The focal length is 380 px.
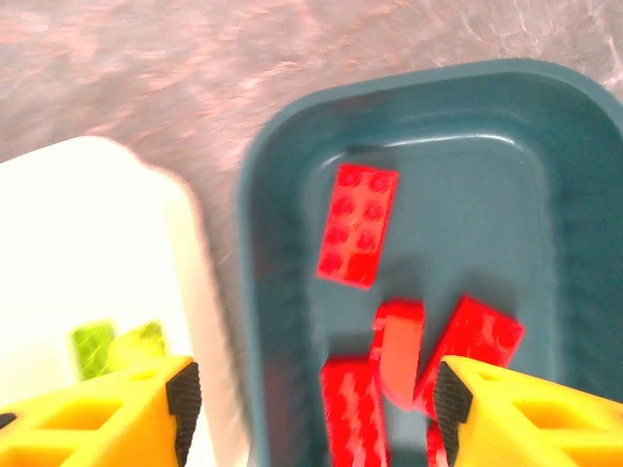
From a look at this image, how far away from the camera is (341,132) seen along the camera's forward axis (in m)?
0.208

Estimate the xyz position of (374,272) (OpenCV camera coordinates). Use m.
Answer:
(0.033, 0.024, 0.212)

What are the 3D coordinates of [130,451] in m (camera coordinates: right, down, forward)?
(-0.030, 0.036, 0.061)

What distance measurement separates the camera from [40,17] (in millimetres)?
291

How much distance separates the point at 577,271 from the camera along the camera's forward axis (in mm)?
189

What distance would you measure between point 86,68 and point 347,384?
28.9 cm

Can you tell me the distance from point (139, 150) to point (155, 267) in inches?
3.33

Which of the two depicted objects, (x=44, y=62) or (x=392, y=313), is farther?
(x=44, y=62)

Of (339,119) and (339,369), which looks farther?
(339,369)

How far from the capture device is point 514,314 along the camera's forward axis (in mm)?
208

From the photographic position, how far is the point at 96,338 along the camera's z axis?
10.63 inches

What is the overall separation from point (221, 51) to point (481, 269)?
214 mm

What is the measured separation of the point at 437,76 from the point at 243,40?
0.483 feet

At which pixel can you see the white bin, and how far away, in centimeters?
(89, 244), 28.1 centimeters

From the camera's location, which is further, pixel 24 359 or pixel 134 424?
pixel 24 359

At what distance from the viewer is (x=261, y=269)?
18.8 centimetres

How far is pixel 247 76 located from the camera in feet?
0.812

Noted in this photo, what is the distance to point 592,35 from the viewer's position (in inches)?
7.72
